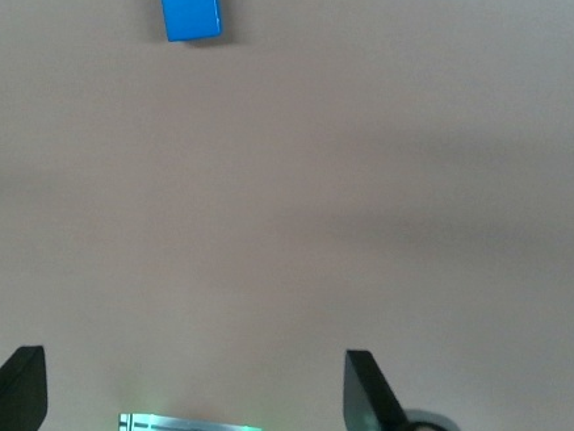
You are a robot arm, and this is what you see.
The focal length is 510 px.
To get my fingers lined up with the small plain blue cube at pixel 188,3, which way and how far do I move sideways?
It comes to 2.8cm to the left.
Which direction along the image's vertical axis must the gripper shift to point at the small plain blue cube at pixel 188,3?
Move up in the image.
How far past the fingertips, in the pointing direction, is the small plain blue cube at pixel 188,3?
I'd say 32.0cm.
